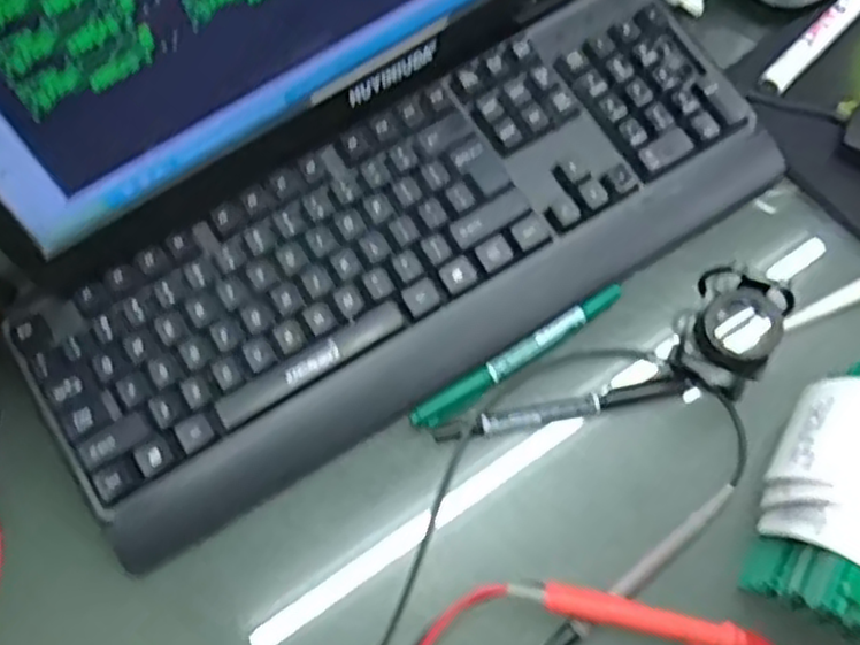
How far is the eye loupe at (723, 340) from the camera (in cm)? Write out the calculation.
Edge pixels: (745, 270), (701, 389)
Actual size across the line of sight ≈ 6.8 cm
Size in the image = √((745 − 701)² + (389 − 270)²) = 127 px
Focal length ≈ 820 px
Distance from the camera = focal length × actual size / size in the image = 820 × 6.8 / 127 = 43.9 cm
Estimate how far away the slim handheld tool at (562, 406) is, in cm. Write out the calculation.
Edge pixels: (434, 439), (688, 382)
Actual size across the line of sight ≈ 14.4 cm
Size in the image = √((688 − 434)² + (439 − 382)²) = 260 px
Distance from the camera = focal length × actual size / size in the image = 820 × 14.4 / 260 = 45.4 cm
